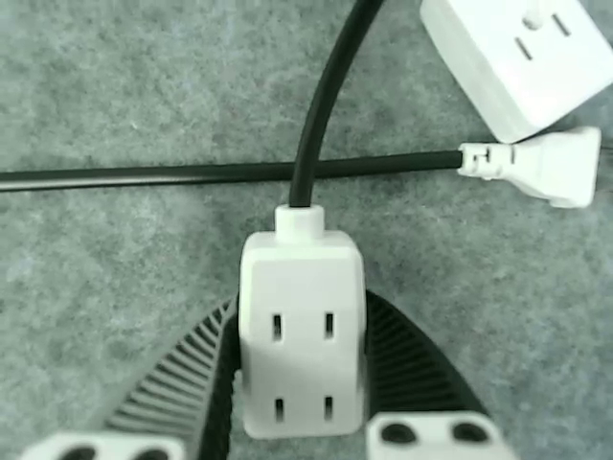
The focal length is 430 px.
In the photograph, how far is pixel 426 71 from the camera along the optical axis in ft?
0.429

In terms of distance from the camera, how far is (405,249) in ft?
0.441

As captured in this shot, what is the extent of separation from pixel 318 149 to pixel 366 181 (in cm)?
2.9

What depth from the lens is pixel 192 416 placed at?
78mm

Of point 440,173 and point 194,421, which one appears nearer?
point 194,421

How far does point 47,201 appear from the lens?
122 millimetres

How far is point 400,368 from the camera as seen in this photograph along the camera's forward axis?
0.299 feet

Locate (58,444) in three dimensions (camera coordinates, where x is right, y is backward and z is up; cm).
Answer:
(-4.0, -7.1, -3.5)

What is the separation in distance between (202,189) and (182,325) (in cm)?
4.1

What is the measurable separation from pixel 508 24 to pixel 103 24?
0.108 meters

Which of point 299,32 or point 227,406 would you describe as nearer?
point 227,406

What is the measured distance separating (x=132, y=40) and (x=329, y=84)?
0.059m

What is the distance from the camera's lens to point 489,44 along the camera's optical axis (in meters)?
0.111

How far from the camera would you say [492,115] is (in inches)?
4.83

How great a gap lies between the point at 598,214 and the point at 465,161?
2.07 inches

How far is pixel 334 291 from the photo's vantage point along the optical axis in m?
0.101

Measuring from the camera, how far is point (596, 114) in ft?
0.450

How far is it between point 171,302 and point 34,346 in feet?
0.132

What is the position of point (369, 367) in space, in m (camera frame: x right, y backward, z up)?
(0.014, -0.093, -0.029)

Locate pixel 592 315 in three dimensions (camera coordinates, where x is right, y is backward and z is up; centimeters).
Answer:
(9.5, -14.3, -2.8)

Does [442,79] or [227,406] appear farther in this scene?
[442,79]
